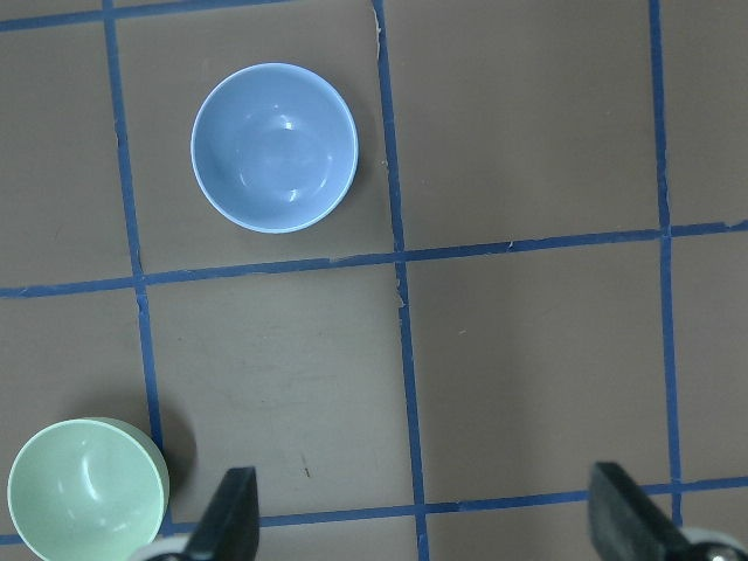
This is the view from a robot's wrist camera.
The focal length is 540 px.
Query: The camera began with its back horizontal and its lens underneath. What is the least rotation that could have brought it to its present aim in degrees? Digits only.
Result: 4
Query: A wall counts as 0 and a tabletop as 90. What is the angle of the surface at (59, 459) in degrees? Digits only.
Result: 34
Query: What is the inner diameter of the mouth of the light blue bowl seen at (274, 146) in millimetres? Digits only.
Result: 126
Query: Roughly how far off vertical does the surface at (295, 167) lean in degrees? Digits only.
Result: 89
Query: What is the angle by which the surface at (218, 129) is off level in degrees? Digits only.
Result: 59
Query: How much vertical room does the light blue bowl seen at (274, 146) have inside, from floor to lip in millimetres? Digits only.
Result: 45
